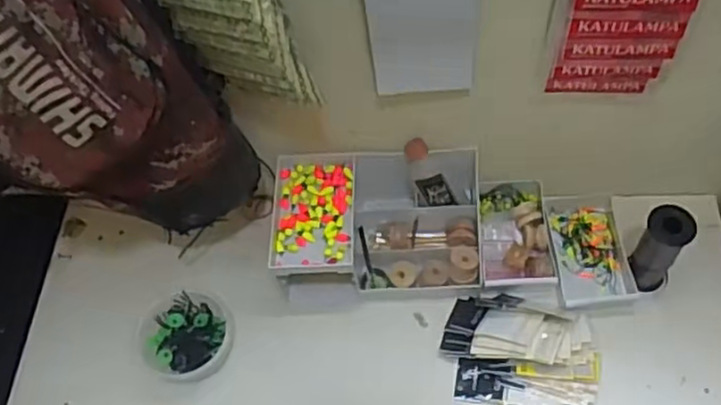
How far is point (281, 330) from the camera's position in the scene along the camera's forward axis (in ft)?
2.588

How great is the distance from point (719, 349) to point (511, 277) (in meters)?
0.239

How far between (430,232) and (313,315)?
169mm

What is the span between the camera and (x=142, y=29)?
532 millimetres

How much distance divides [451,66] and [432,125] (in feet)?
0.328

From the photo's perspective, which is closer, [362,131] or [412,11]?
[412,11]

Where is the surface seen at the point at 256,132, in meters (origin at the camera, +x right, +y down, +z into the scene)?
(-0.112, -0.076, 0.752)

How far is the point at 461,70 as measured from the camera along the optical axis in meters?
0.658

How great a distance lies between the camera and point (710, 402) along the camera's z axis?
68.0 centimetres

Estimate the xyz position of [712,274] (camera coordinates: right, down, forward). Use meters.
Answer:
(0.411, 0.084, 0.754)

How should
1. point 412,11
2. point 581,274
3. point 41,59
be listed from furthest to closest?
1. point 581,274
2. point 412,11
3. point 41,59

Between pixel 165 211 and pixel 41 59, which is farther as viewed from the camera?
pixel 165 211

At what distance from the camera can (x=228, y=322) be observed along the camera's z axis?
2.442 ft

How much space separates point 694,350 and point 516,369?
20.0 centimetres

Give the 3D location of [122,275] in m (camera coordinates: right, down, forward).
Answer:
(-0.281, 0.088, 0.829)

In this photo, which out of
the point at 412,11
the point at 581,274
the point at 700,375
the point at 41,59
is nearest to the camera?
the point at 41,59

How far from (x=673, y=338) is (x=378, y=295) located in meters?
0.336

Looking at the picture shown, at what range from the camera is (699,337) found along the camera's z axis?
712 millimetres

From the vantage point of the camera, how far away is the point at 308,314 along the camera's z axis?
79.7 centimetres

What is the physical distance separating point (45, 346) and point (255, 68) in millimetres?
442

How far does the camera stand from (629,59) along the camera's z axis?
23.71 inches

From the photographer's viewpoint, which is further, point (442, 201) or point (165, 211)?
point (442, 201)

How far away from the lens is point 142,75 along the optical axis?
0.546 m
